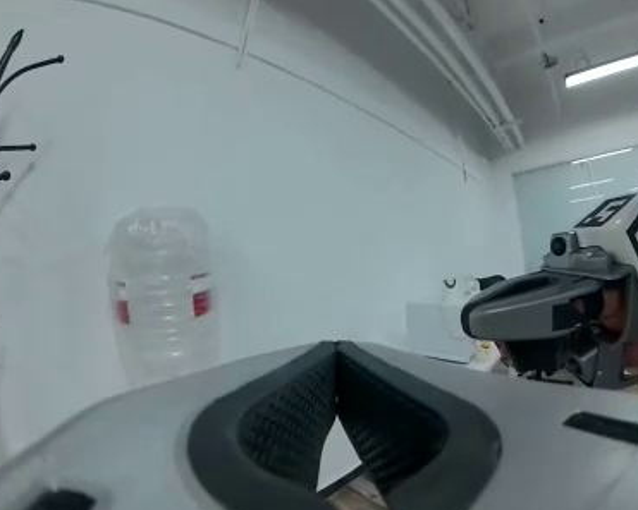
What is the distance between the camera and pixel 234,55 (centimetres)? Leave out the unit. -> 92
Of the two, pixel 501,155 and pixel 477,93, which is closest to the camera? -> pixel 477,93
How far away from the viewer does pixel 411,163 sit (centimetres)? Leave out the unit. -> 169
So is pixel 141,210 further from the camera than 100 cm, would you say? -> No.
